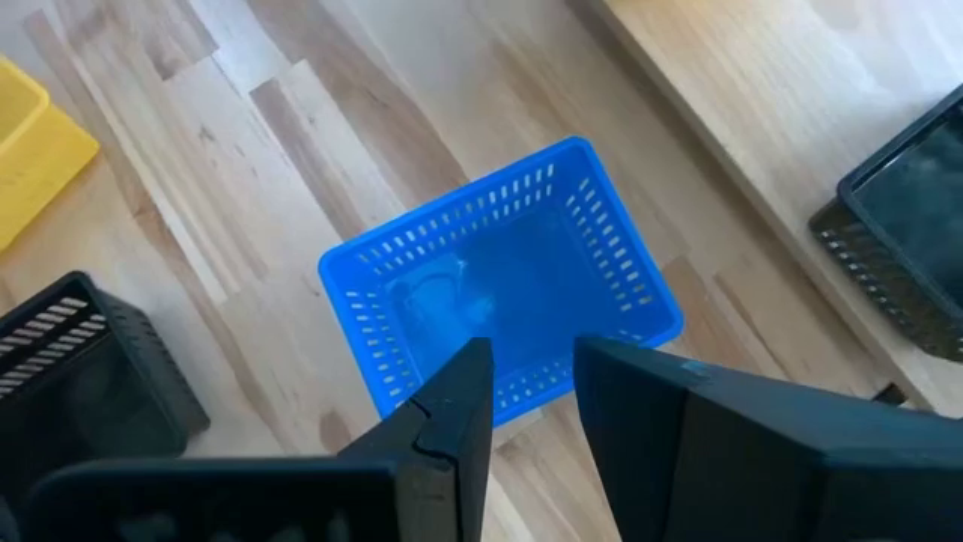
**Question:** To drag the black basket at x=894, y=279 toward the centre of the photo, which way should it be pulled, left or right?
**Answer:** left

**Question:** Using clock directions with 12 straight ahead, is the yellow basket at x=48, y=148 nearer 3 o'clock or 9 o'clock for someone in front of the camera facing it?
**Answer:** 3 o'clock

